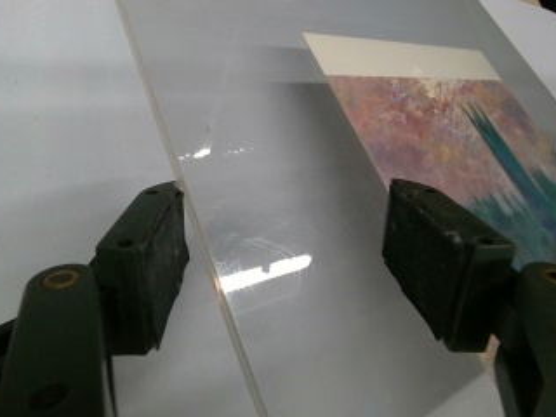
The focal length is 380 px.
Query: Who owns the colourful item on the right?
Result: The photo doesn't show who owns it, so I can't tell.
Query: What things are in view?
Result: Two black gripper fingers, a clear sheet, a colourful picture and a pale surface.
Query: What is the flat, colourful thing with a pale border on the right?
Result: It looks like a printed picture or card with a painted design.
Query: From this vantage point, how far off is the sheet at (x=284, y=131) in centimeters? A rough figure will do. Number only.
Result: 16
